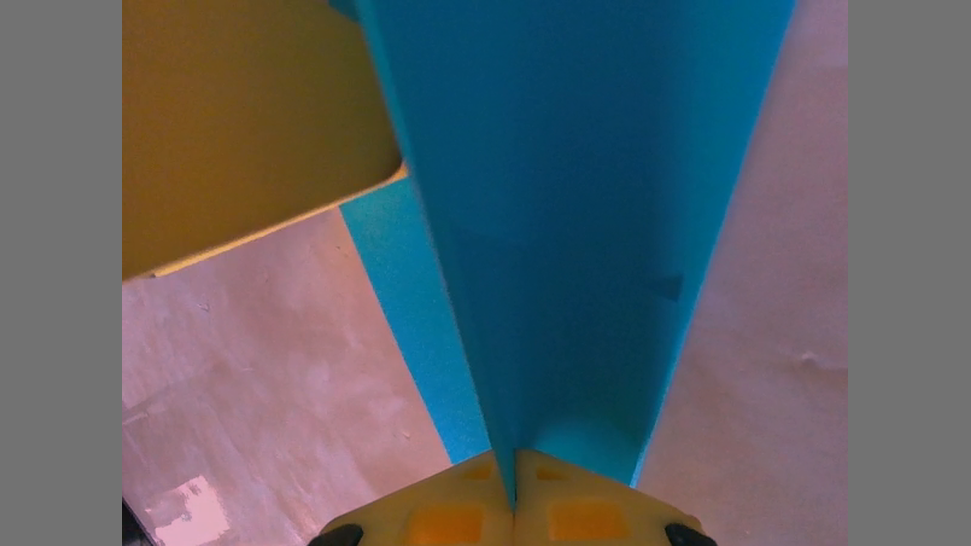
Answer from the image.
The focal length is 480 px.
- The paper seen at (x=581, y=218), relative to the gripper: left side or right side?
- right
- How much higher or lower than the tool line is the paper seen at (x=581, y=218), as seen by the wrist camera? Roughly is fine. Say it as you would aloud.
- up: five centimetres
